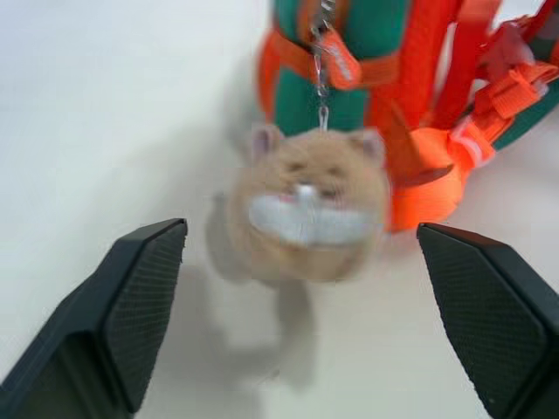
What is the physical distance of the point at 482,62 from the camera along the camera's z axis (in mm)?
228

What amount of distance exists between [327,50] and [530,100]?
13.5cm

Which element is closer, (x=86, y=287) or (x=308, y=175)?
(x=86, y=287)

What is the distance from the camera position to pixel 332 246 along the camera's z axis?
106 mm

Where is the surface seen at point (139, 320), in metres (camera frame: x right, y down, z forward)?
(-0.029, 0.023, 0.070)

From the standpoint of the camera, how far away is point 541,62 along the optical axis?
0.193 meters

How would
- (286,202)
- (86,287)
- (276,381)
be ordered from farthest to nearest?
(276,381) > (286,202) > (86,287)

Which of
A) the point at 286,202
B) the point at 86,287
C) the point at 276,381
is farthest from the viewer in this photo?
the point at 276,381

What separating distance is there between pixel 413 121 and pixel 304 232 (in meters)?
0.122

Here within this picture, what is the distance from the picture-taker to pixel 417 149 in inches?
7.76

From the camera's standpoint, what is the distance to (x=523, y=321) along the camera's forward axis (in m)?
0.062

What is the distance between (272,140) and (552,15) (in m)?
0.190

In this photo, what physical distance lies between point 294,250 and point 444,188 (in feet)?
0.446

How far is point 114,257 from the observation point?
0.072 meters

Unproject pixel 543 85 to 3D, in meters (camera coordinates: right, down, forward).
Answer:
(0.153, -0.072, 0.195)

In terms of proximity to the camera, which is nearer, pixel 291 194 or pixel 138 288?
pixel 138 288

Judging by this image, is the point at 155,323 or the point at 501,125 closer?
the point at 155,323

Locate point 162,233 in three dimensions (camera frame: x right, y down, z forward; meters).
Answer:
(-0.030, 0.006, 0.089)

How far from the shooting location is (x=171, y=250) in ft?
0.315

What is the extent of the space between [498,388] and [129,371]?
0.074 meters

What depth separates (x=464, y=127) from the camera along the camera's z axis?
8.33 inches

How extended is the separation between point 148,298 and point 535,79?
0.231m

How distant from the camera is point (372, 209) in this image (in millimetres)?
108
